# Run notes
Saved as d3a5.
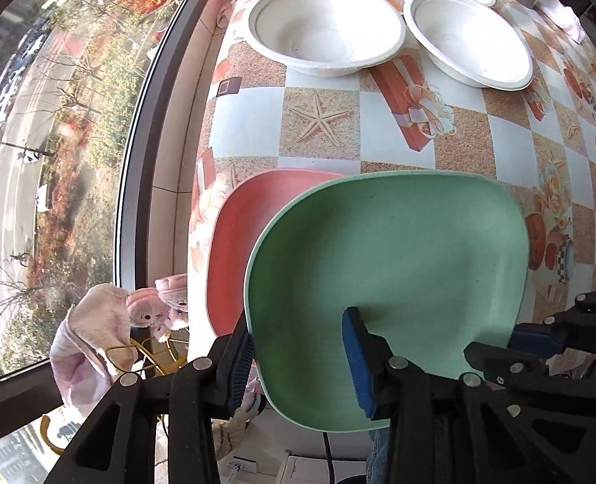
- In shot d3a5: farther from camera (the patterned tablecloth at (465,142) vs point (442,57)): The patterned tablecloth at (465,142)
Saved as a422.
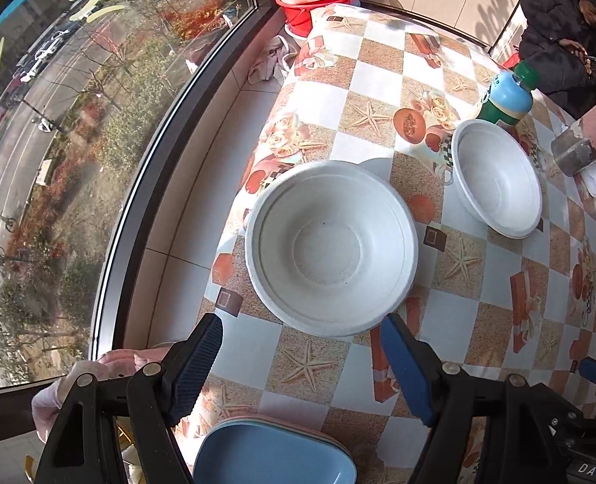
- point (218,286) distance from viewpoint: 9 inches
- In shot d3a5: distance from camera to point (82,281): 32 inches
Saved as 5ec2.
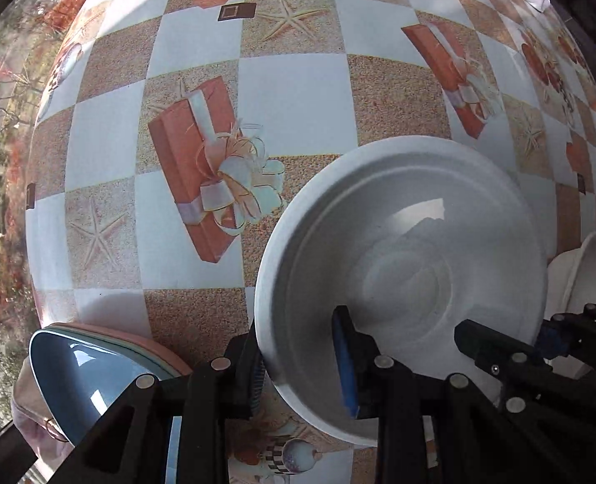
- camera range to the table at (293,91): 5 inches
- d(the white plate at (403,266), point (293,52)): 6 inches
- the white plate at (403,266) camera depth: 5 inches
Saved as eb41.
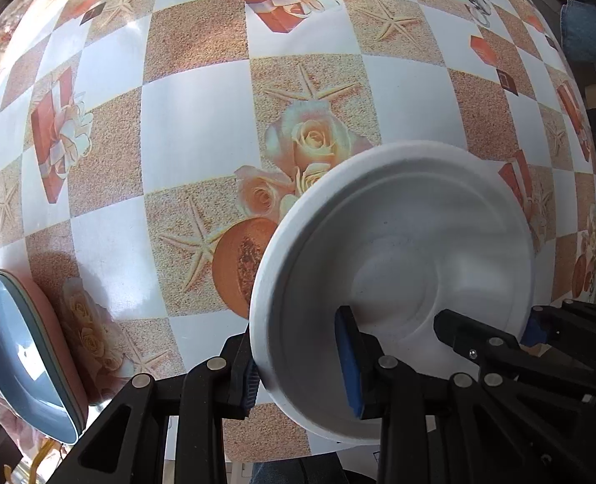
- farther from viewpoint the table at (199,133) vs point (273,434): Point (273,434)
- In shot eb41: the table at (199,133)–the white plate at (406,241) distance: 4 inches
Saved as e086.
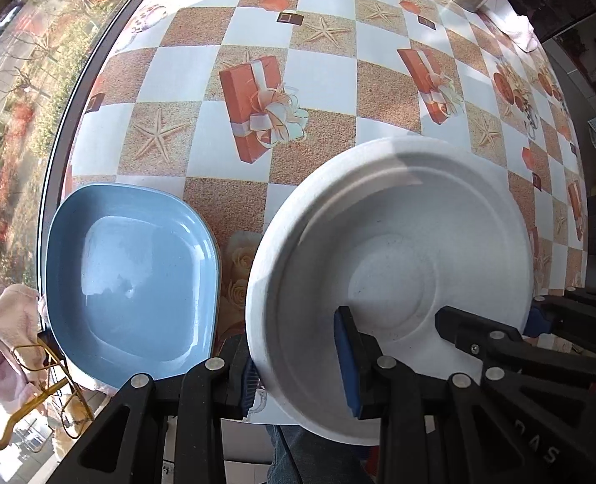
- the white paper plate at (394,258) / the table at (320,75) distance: 8 inches
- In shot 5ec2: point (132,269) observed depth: 5 inches
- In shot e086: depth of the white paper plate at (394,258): 5 inches
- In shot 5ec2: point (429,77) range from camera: 5 inches
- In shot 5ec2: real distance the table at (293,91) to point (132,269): 6 inches
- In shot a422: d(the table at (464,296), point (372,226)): 5 inches
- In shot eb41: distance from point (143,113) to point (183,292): 4 inches
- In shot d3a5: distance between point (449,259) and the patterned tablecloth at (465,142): 5 inches
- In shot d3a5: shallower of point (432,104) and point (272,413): Point (432,104)
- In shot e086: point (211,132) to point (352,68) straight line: 6 inches
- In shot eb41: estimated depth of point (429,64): 5 inches
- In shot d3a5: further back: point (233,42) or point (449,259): Point (233,42)
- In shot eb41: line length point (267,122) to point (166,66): 3 inches
